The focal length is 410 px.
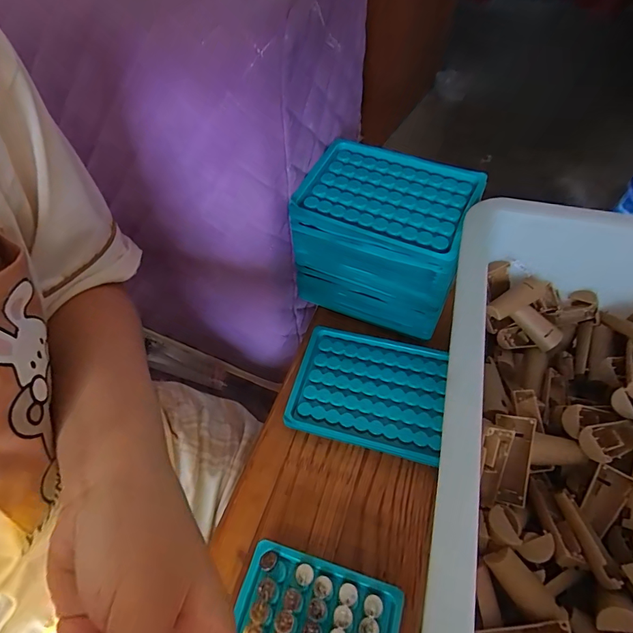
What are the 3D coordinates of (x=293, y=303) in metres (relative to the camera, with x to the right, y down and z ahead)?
(-0.023, -0.013, 0.409)

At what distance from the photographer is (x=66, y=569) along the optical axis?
16.6 cm

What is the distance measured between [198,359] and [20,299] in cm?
28.6

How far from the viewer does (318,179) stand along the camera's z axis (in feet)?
1.096

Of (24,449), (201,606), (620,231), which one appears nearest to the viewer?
(201,606)

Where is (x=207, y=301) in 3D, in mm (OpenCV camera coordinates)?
(-105, -15, 393)

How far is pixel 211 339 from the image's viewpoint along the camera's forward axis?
17.42 inches

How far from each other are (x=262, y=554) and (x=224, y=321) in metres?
0.212

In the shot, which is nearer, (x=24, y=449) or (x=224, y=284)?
(x=24, y=449)

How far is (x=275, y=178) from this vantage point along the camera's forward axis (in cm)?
30.2

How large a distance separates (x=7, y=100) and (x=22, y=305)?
0.097 m

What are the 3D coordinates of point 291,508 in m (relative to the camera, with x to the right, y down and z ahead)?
(-0.018, 0.139, 0.297)

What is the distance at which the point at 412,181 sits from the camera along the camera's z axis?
12.87 inches

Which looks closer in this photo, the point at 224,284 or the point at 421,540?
the point at 421,540

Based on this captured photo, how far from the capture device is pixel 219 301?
391 millimetres

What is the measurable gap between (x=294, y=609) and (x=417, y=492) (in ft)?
0.367

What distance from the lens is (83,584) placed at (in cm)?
14.3

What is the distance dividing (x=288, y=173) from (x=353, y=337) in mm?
148

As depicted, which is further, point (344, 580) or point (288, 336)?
point (288, 336)

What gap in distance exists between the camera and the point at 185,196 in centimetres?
32.8

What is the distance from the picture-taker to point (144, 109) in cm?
28.8

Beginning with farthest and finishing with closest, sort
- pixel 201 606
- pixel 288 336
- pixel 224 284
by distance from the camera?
pixel 288 336 > pixel 224 284 > pixel 201 606

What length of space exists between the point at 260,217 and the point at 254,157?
46mm
